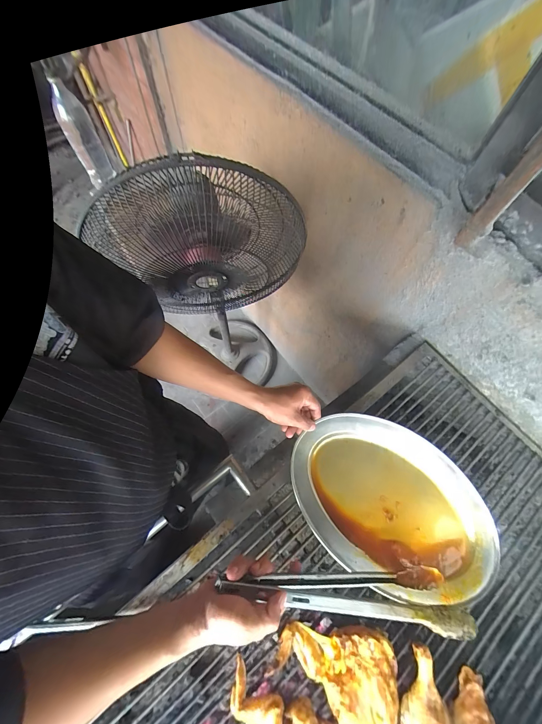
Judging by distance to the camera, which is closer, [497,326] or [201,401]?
[497,326]

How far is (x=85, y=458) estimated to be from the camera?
0.836 ft

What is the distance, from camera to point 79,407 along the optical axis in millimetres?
250

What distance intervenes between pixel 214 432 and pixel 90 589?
506 millimetres

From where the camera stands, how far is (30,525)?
200mm

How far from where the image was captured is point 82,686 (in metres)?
0.272

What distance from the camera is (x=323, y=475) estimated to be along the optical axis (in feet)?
1.670

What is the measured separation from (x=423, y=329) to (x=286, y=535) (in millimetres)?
530

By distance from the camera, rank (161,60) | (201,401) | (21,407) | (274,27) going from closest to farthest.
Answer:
(21,407) < (274,27) < (161,60) < (201,401)

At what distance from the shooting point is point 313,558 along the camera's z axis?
457mm

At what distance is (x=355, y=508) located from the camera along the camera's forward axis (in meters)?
0.495

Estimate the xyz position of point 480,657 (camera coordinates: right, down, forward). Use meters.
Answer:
(0.330, 0.464, 0.420)

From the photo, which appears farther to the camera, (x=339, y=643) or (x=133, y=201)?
(x=133, y=201)

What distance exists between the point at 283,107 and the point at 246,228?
0.226 meters

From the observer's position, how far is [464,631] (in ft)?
1.152

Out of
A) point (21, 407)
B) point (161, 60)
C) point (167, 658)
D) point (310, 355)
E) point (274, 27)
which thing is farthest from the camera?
point (310, 355)

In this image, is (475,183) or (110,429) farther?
(475,183)

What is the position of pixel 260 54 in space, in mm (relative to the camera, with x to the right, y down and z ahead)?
(-20, -574, 498)

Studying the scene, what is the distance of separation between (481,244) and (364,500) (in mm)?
472

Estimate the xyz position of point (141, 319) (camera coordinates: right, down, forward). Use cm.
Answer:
(-17.2, -5.6, 35.4)

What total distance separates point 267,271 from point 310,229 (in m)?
0.154

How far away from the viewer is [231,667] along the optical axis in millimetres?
393

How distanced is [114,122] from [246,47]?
37.55 inches
